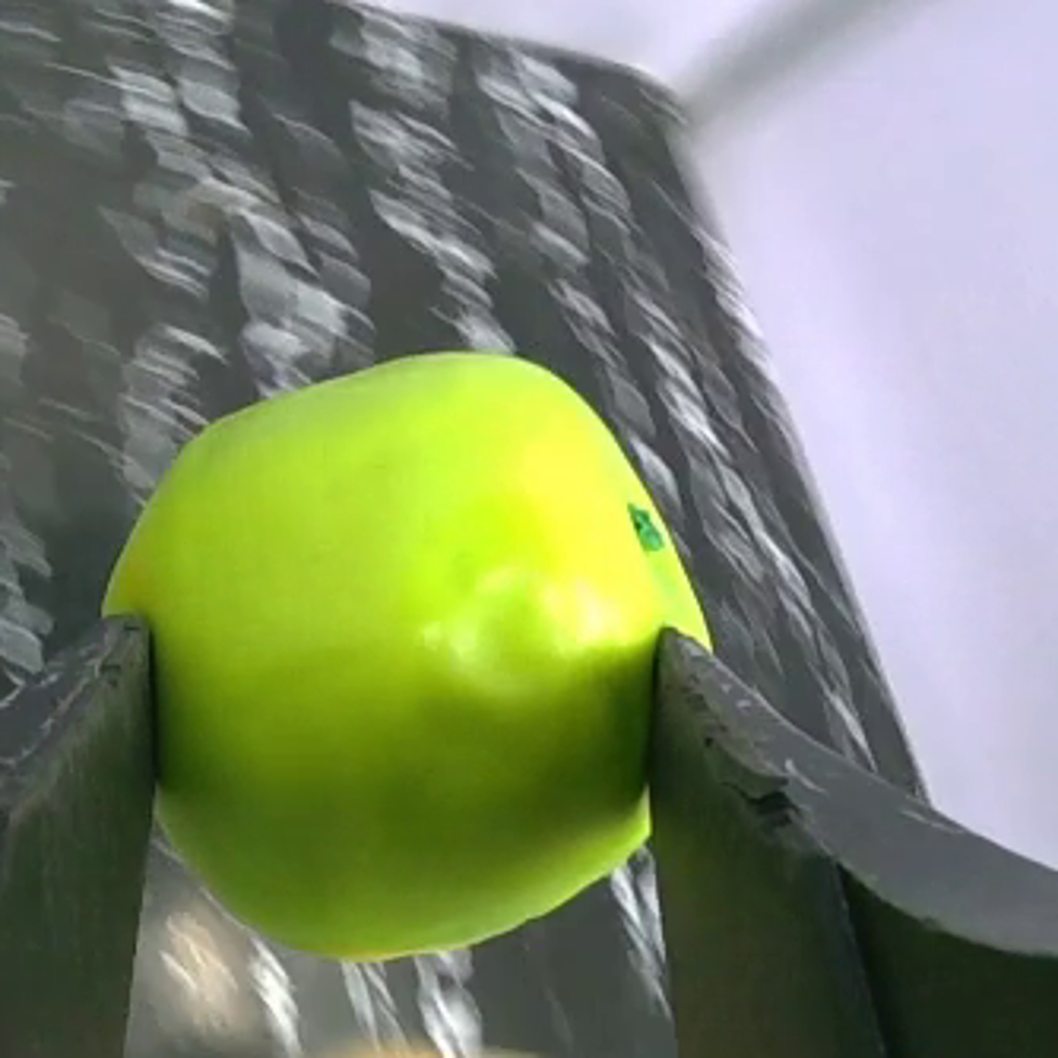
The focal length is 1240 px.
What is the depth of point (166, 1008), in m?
0.417
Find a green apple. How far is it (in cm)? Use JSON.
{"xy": [400, 654], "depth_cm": 13.5}
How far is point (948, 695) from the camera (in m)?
0.786
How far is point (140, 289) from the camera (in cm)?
51.6
